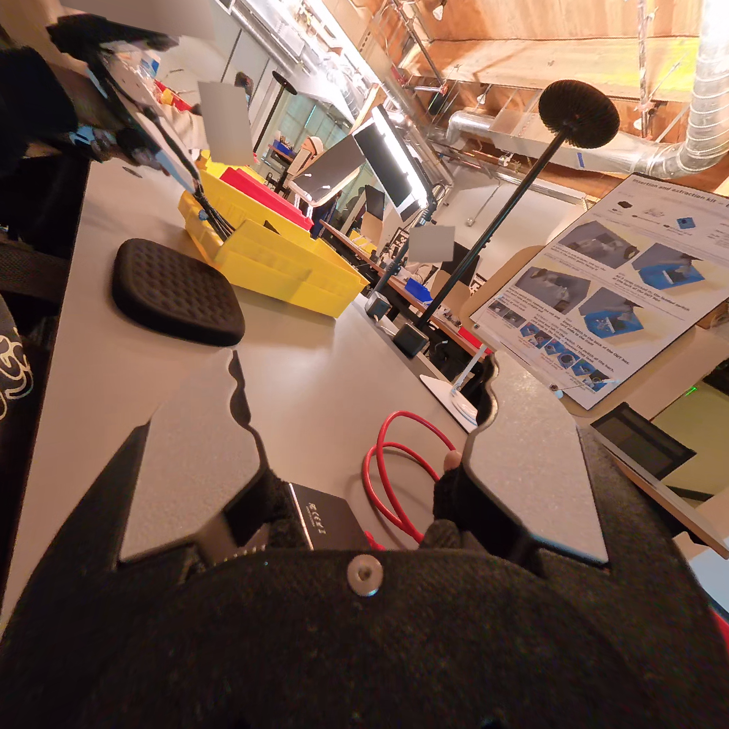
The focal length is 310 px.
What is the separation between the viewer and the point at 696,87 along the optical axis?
1831mm

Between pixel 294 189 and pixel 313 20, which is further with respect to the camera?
pixel 313 20

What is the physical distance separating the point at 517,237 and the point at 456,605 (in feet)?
19.11

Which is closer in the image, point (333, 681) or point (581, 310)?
point (333, 681)

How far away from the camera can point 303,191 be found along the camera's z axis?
4.091ft

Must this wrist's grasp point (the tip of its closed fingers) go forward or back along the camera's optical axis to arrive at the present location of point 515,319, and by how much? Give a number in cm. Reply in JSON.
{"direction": "forward", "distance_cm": 47.9}

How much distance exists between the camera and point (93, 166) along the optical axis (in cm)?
52.8

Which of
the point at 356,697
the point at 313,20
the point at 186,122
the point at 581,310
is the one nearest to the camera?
the point at 356,697

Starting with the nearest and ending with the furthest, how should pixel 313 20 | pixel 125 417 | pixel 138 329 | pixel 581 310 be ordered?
pixel 125 417 < pixel 138 329 < pixel 581 310 < pixel 313 20

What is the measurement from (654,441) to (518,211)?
4305mm

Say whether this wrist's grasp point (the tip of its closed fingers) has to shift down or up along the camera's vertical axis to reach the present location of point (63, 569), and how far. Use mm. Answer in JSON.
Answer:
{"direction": "down", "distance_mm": 44}

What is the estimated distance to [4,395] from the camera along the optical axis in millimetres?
181

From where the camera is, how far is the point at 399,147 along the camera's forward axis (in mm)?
868

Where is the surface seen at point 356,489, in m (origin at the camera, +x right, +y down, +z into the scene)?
(-0.007, 0.114, 0.279)

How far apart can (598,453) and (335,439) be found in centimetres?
26.3

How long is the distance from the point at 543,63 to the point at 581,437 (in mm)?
4675

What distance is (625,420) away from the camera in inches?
80.60

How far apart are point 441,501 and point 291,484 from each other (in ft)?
0.53

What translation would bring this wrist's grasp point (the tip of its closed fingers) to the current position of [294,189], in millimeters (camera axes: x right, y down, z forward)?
(-292, -727, 1138)

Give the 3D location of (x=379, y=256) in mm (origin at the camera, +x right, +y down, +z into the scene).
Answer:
(137, -990, 2792)

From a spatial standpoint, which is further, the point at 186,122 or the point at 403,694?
the point at 186,122

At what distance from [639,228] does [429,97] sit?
6001 mm

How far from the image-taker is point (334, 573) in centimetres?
5.0

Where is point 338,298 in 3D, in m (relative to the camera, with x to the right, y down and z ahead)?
(-0.052, -0.132, 0.615)

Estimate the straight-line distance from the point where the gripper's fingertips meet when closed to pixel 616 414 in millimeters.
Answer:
2615

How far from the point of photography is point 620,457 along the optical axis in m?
1.58

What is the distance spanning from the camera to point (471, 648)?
0.139 feet
